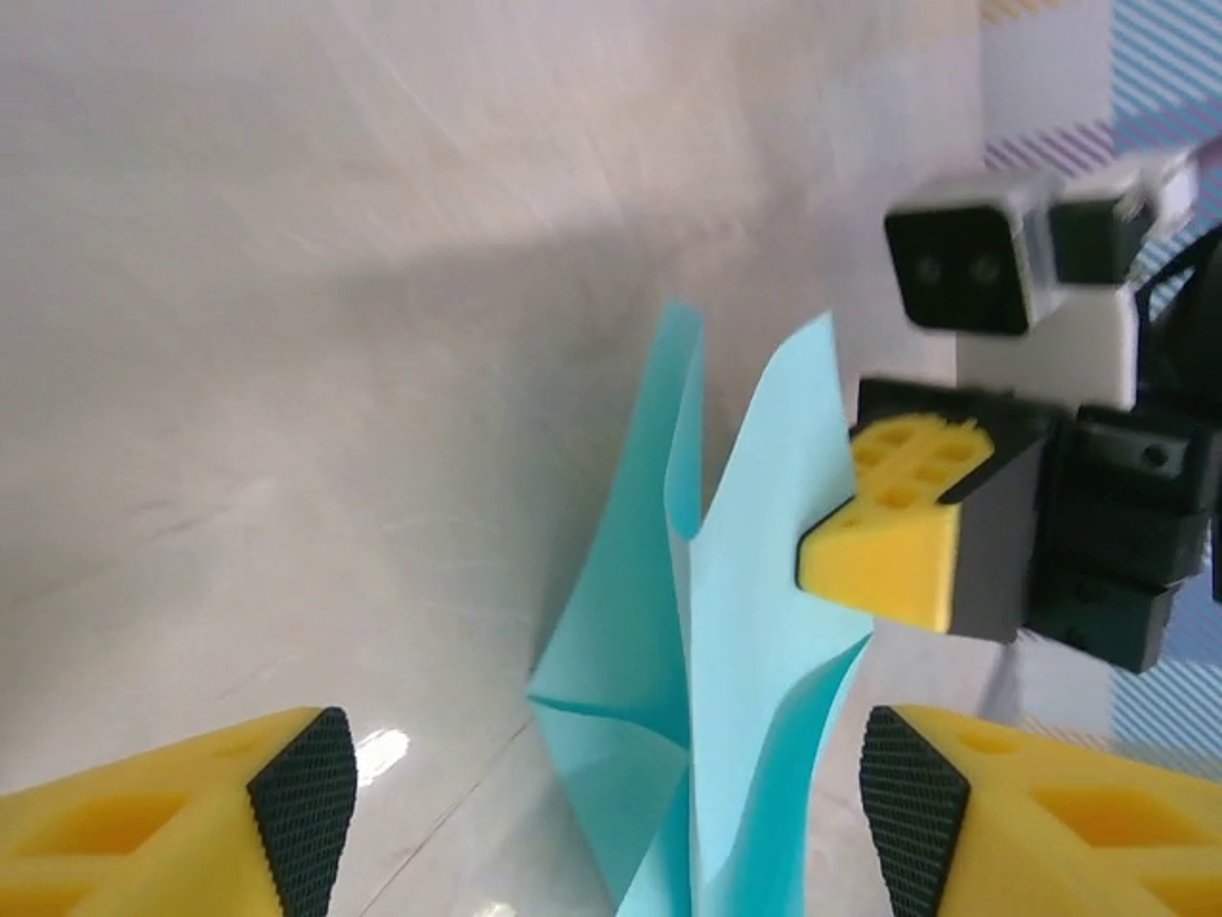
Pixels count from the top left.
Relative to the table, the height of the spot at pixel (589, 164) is 0.000 metres.
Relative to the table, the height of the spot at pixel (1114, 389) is 0.103 metres.
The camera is 0.119 metres above the table.
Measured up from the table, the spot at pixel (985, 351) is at 0.070 metres.
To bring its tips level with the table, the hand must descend 0.063 metres.
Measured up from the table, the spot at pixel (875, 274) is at 0.000 metres.
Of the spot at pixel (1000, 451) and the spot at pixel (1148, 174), the spot at pixel (1148, 174) is higher.
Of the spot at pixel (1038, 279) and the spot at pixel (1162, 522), the spot at pixel (1162, 522) is higher.
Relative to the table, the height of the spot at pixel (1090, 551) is 0.099 metres.
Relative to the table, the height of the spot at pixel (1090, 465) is 0.098 metres.
